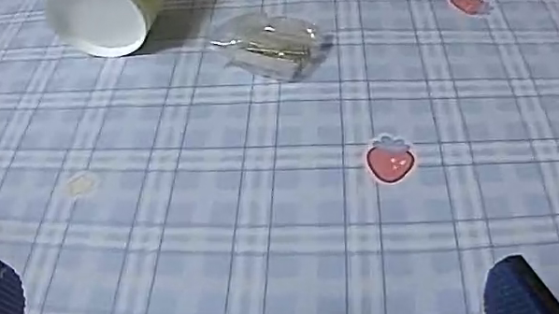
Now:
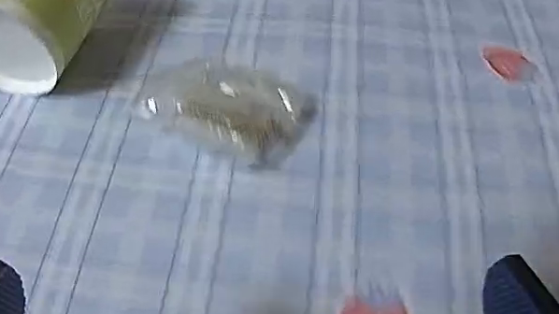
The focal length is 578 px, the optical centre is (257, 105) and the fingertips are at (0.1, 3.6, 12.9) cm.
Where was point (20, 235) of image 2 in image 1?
[128, 150]
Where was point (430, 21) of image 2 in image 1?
out of view
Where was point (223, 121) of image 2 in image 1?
[269, 50]
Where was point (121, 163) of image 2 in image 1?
[198, 88]
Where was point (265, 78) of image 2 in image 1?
[294, 21]
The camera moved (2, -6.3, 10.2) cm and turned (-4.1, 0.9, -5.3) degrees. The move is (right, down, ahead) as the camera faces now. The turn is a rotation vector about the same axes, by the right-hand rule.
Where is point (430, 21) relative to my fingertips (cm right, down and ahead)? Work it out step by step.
In image 1: out of view, so can't triangulate
Depth ≈ 30.1 cm
Right of the camera ≈ 9.4 cm
Down from the camera ≈ -4.6 cm
Offset = (right, down, depth) - fingertips = (9.4, -4.6, 30.1) - (0.1, 3.6, 12.9) = (9.3, -8.2, 17.2) cm
Would the fingertips close on that exact spot? no
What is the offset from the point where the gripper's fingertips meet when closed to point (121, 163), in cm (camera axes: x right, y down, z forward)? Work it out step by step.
In image 1: (198, 88)
Lens distortion: small
With the camera's turn undone = (198, 88) rotated by (4.1, -0.9, 5.3) degrees = (192, 41)
Parallax in y = 41 - 163 = -122 px
Pixels from centre = 41 - 105 = -64 px
Depth = (focal length × move down - pixels from centre × move ahead) / parallax = (578 × (-6.3) - (-64) × 10.2) / (-122) = (-3641.4 - (-652.8)) / (-122) = -2988.6 / (-122) = 24.5 cm
Right of the camera = (x - centre x) × depth / focal length = (121 - 257) × 24.5 / 578 = -5.8 cm
Down from the camera = (y - centre y) × depth / focal length = (163 - 105) × 24.5 / 578 = 2.5 cm
Offset = (right, down, depth) - fingertips = (-5.8, 2.5, 24.5) - (0.1, 3.6, 12.9) = (-5.9, -1.1, 11.6) cm
Would the fingertips close on that exact spot? no
